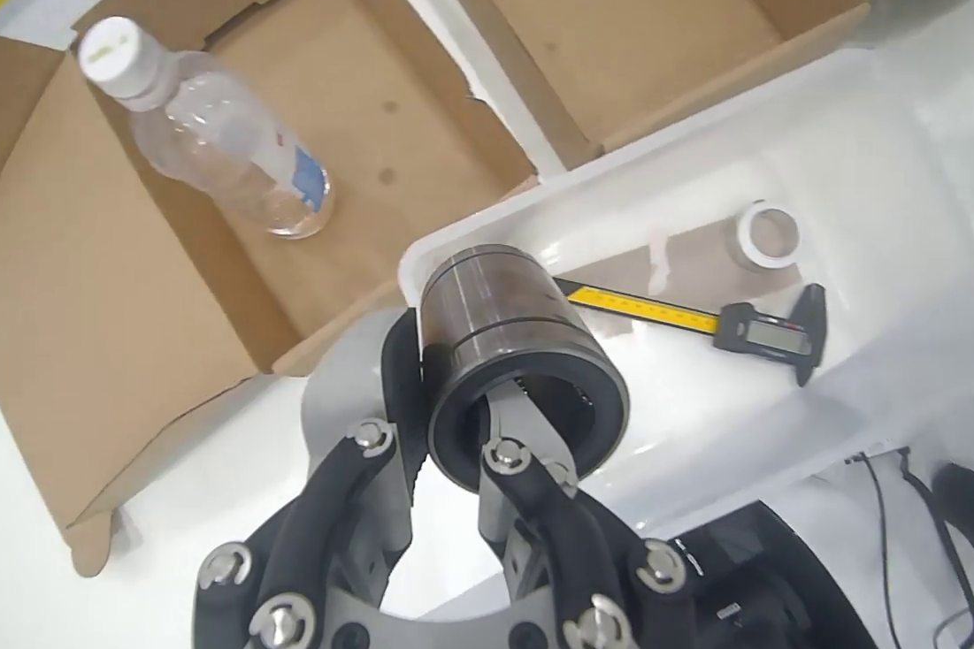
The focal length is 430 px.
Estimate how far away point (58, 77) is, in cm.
31.0
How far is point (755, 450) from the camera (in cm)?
28.0
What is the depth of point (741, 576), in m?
0.72
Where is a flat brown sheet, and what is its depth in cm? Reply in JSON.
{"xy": [678, 256], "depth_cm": 30.9}
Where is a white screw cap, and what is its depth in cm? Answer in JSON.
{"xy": [113, 59], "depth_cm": 16.2}
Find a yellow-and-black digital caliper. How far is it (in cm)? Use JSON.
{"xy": [757, 333], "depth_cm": 28.5}
